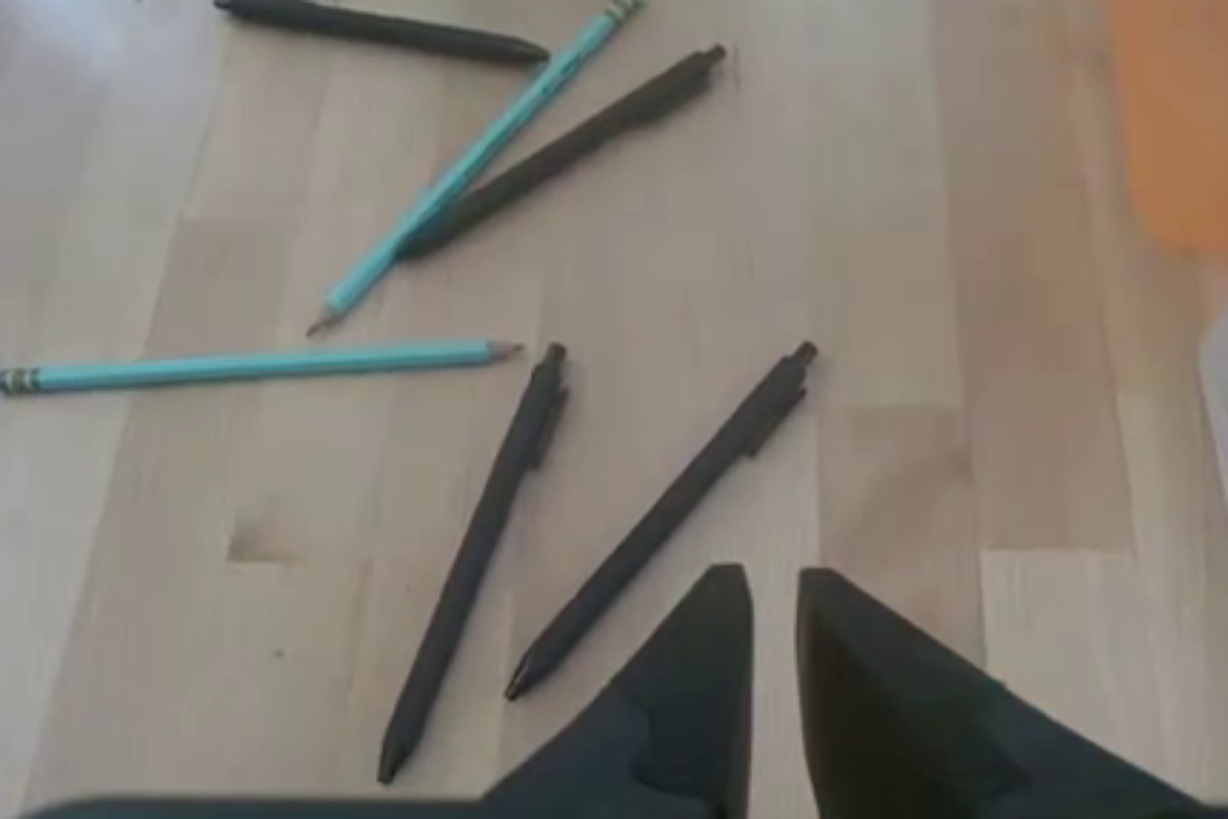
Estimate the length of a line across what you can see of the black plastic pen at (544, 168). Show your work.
True size ≈ 14.7 cm
Endpoints: (400, 259), (725, 56)
Apparent size = √((725 - 400)² + (259 - 56)²) = 383 px
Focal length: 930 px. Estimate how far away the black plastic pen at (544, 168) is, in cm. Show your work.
Depth = focal length · true size / apparent size = 930 · 14.7 / 383 = 35.7 cm
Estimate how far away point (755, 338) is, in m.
0.31
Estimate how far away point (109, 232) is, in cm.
34.4
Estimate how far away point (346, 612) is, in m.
0.28
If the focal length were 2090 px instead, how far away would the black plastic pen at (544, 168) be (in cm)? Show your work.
Depth = focal length · true size / apparent size = 2090 · 14.7 / 383 = 80.2 cm
